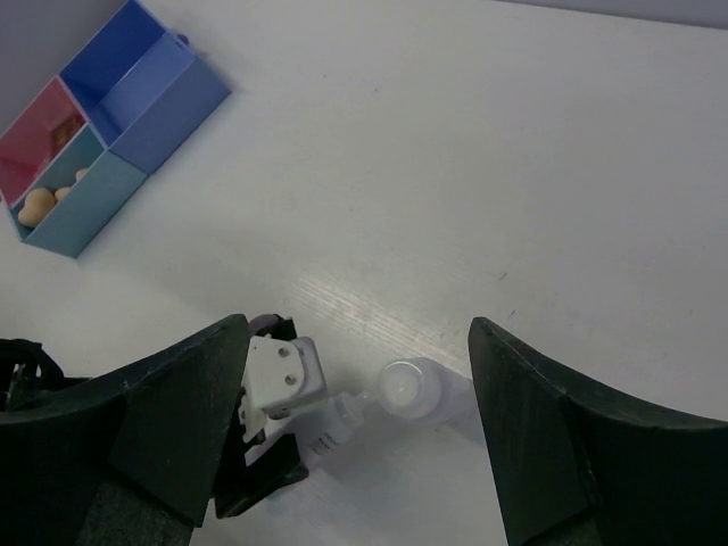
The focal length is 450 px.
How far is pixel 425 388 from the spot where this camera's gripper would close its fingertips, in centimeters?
12.3

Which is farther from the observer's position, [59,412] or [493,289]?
[493,289]

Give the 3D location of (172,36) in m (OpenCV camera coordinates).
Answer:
(-0.273, -0.315, 0.598)

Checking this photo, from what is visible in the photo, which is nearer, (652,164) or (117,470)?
(117,470)

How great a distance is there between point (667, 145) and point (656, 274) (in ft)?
0.402

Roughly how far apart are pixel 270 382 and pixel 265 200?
32.1cm

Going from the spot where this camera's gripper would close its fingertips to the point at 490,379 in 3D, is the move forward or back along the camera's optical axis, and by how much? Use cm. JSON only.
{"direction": "back", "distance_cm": 2.8}

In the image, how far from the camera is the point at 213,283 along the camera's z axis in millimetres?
533

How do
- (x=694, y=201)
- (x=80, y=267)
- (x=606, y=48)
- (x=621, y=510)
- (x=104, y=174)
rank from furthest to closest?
(x=80, y=267)
(x=104, y=174)
(x=606, y=48)
(x=694, y=201)
(x=621, y=510)

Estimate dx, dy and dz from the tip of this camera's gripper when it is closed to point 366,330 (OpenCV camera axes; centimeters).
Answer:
(-0.1, 4.1, 29.6)

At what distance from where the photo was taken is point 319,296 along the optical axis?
18.75 inches

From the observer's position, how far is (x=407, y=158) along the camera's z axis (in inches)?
19.25

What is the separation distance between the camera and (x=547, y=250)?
406 mm

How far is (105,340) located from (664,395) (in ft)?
2.015

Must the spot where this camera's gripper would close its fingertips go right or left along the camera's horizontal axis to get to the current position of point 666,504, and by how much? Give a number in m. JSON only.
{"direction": "right", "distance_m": 0.041}

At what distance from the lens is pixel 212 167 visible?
593 millimetres

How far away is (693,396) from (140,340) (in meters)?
0.572

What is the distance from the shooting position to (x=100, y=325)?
58.0 centimetres

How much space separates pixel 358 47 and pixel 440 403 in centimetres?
47.3

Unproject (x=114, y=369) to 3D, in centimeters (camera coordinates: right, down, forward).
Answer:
(-32.2, 12.3, 54.9)

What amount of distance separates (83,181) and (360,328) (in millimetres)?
420

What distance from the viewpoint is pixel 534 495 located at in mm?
89

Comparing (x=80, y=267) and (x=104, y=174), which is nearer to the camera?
(x=104, y=174)

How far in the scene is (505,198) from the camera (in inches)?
17.11

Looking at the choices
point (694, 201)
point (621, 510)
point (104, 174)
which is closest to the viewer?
point (621, 510)

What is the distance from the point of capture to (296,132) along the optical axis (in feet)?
1.831

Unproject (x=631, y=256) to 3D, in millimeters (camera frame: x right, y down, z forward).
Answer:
(220, -11, 379)
